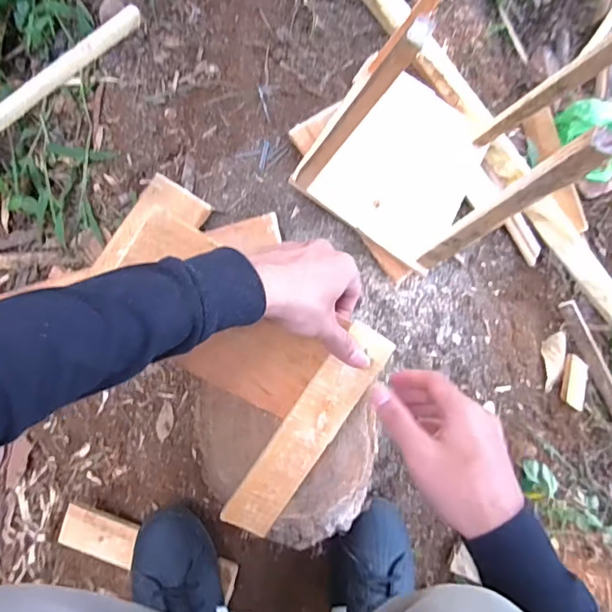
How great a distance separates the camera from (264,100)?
0.677m

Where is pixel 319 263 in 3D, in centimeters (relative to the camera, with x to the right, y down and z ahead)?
(1.0, -3.5, 39.8)

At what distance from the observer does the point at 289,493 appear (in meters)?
0.485

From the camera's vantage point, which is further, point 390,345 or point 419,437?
point 390,345

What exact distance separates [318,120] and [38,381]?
0.515 metres

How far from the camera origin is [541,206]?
782 millimetres

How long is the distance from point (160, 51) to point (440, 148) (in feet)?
1.394

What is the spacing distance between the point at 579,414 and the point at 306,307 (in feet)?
2.005

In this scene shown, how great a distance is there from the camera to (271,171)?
26.51 inches

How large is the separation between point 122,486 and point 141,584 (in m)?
0.120

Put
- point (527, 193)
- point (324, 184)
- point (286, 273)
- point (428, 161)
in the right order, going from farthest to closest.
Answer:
point (428, 161) > point (324, 184) > point (527, 193) > point (286, 273)

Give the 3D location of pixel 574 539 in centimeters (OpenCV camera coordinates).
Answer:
(37.4, 31.9, 78.4)

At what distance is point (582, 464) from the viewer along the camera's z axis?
0.795 meters

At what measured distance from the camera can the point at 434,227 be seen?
66.9 cm

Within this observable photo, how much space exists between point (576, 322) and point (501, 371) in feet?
0.597

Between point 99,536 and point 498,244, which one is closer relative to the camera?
point 99,536

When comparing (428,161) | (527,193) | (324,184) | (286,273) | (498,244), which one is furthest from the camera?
(498,244)

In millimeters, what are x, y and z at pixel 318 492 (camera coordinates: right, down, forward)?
(10, 169, 498)

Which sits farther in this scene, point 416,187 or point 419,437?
point 416,187

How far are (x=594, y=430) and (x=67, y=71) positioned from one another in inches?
37.18

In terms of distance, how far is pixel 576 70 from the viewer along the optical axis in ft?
1.733

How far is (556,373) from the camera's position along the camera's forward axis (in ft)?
2.557

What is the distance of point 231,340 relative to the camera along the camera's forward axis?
0.432 meters
